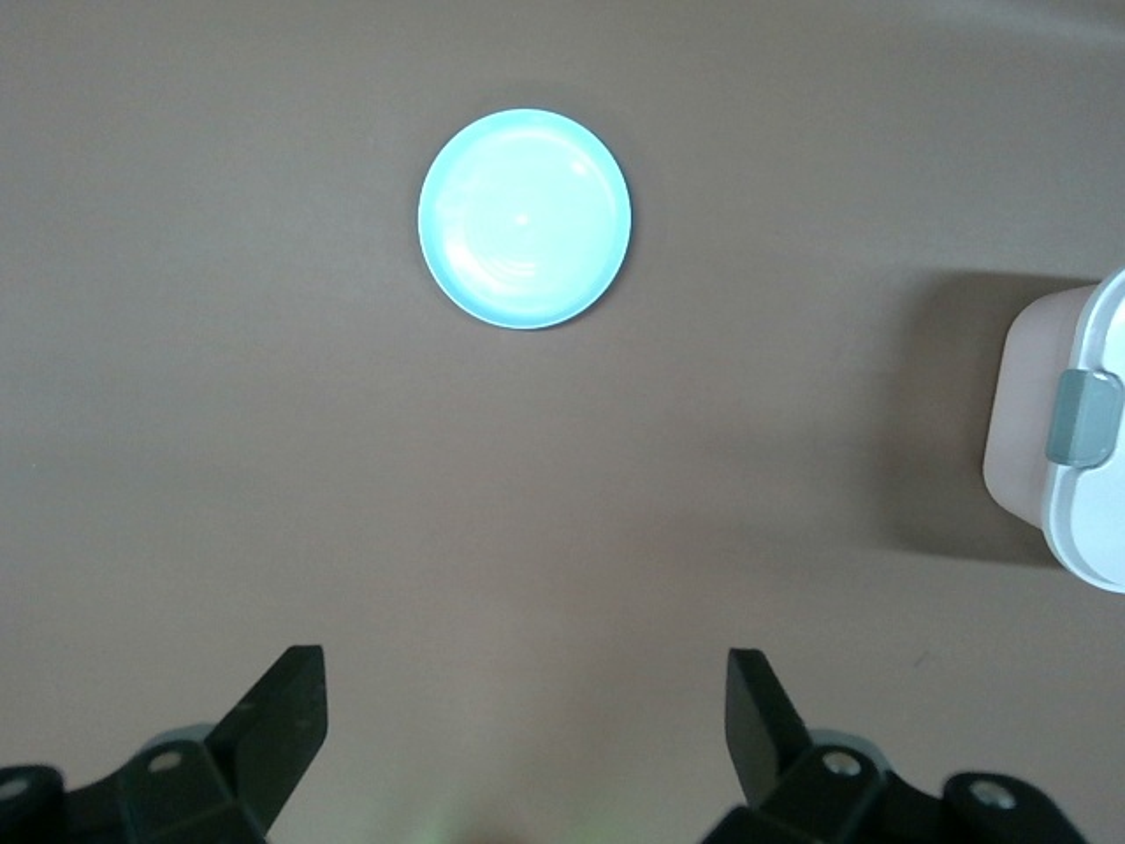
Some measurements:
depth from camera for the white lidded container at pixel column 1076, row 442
45.3 centimeters
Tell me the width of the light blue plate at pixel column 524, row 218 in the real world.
18.6 centimeters
